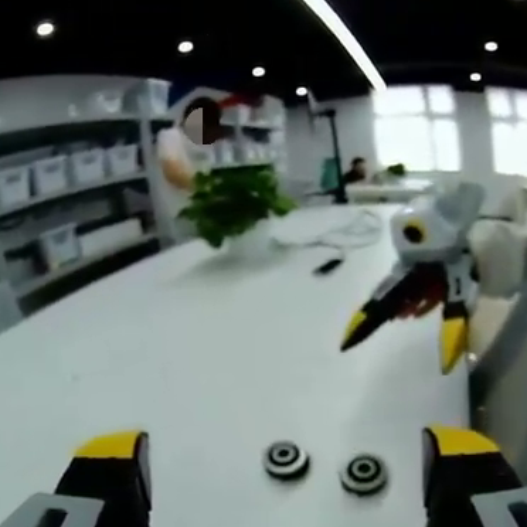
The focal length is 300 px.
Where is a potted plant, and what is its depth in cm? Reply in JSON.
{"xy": [233, 206], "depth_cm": 83.5}
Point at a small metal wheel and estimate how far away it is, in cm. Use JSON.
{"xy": [286, 462], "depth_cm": 24.5}
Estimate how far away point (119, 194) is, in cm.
260.1
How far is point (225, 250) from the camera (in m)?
1.152
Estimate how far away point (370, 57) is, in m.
3.338
